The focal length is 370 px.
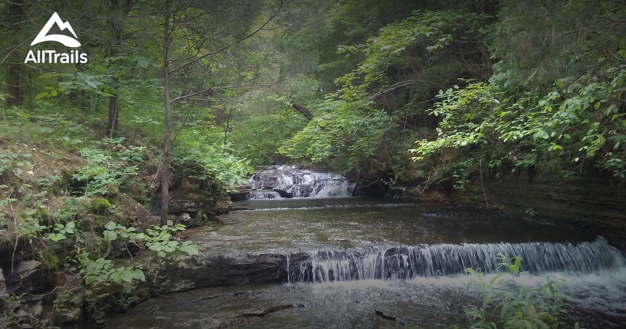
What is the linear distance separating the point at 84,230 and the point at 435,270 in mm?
6046

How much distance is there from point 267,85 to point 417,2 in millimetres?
7845

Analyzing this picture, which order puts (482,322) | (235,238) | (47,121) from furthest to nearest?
(235,238), (47,121), (482,322)

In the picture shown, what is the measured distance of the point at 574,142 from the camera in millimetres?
7895

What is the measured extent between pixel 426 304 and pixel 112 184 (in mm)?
5584

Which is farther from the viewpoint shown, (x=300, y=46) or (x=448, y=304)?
(x=300, y=46)

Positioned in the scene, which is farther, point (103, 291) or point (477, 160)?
point (477, 160)

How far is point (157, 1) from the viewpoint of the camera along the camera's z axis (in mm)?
7020

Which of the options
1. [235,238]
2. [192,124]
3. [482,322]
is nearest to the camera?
[482,322]

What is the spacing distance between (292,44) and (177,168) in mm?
5943

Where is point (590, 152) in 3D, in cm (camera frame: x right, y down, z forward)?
(398, -18, 525)

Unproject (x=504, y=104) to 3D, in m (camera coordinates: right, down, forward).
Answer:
(3.76, -1.18, 7.21)

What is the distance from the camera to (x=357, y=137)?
1427 cm

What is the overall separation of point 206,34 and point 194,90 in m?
2.01

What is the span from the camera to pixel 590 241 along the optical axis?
305 inches

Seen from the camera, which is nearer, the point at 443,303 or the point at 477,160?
the point at 443,303

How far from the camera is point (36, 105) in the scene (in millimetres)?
7684

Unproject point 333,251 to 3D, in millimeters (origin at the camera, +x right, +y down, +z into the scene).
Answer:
(397, 1686, 7070)

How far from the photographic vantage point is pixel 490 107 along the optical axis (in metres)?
8.66

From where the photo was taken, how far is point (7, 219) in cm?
438

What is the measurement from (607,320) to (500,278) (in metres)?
2.06

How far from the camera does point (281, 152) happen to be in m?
14.2

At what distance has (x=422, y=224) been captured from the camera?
9.30 metres
